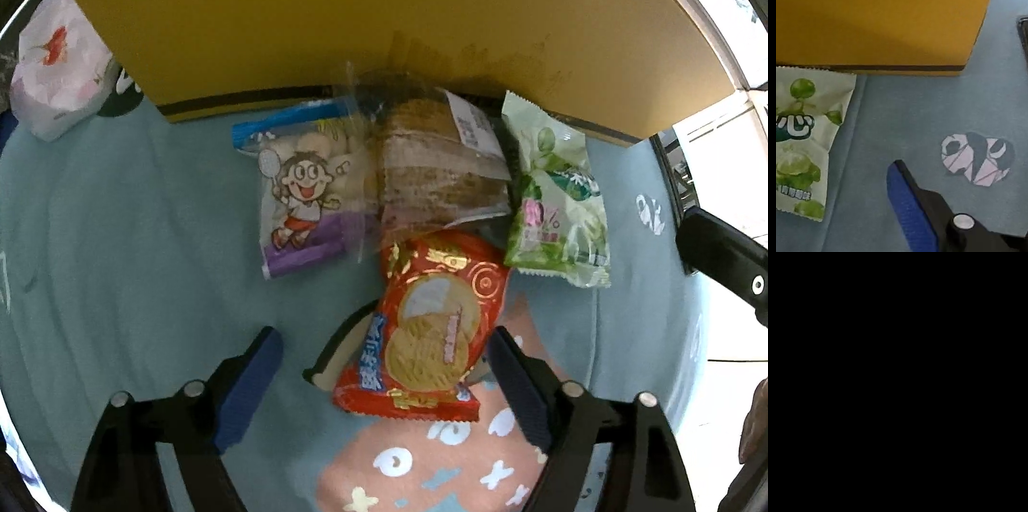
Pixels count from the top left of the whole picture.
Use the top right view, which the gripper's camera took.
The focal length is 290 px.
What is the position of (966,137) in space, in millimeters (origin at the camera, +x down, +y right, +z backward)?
(8, 43, -188)

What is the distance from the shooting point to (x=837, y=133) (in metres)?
0.19

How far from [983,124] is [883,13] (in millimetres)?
103

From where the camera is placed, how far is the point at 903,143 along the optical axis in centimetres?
18.9

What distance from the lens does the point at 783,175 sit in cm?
16.0

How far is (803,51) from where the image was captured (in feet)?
0.54

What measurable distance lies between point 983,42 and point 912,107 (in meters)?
0.07

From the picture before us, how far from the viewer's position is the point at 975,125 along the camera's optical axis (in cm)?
19.0

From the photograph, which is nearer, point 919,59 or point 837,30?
point 837,30

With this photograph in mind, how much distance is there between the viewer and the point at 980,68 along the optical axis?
199 mm

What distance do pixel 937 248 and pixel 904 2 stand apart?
0.10m

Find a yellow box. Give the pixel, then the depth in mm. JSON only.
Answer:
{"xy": [813, 13], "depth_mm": 124}

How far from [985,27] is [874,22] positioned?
11.0cm

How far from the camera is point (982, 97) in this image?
0.638ft

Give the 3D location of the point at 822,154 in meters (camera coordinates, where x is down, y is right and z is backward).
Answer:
(0.018, -0.047, -0.167)

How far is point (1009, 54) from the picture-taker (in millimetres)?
201

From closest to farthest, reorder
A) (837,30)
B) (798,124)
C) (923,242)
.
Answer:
(923,242) < (837,30) < (798,124)

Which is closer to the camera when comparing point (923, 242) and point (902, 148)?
point (923, 242)
